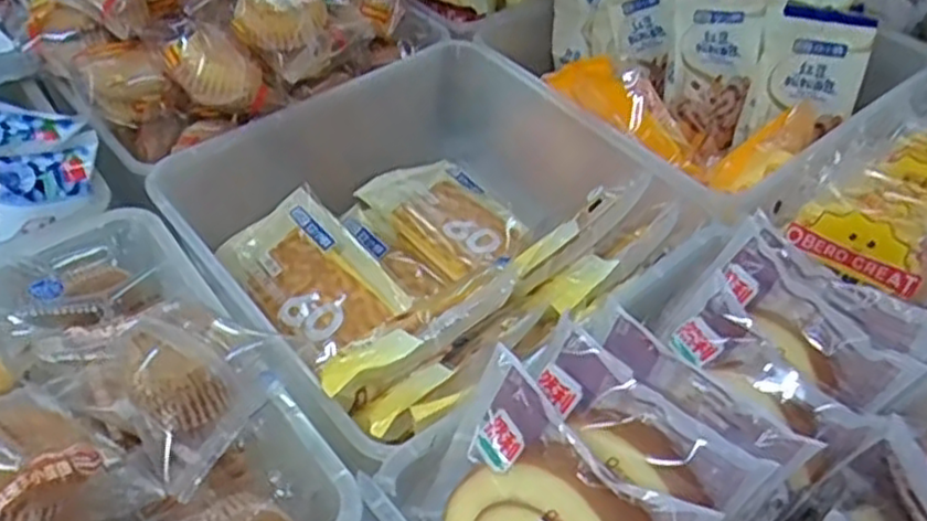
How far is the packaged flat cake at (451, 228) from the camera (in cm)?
61.7
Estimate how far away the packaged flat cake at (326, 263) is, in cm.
56.5
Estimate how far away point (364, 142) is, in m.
0.475
